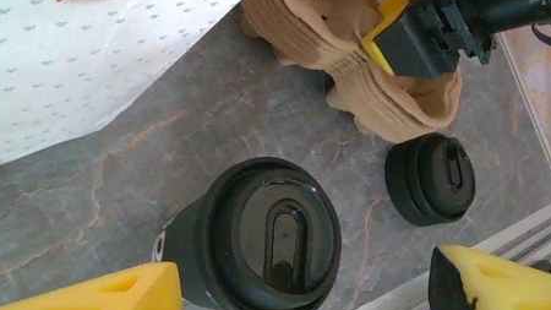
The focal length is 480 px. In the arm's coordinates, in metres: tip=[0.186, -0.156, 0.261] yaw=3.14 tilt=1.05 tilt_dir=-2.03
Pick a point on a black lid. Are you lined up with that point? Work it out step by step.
Black lid: at (274, 238)
Spot straight below the gripper: (42, 303)
Offset right in the picture: about 0.083 m
Offset up in the picture: about 0.030 m
Picture right, in the arm's axes = (cos(yaw), sin(yaw)) = (cos(3.14), sin(3.14)) = (-1.000, 0.002)
Picture up, in the arm's axes = (-sin(yaw), cos(yaw)) = (-0.002, -1.000)
Move = offset right * picture right + offset up * picture up = 0.083 * (-1.000, 0.002) + 0.030 * (-0.002, -1.000) = (-0.083, -0.030) m
Target = tip + move = (0.186, -0.156) + (-0.083, -0.030) = (0.103, -0.186) m
Distance to move = sqrt((-0.083)^2 + (-0.030)^2) = 0.088 m
Lined up (within 0.02 m)? 0.088 >= 0.02, so no
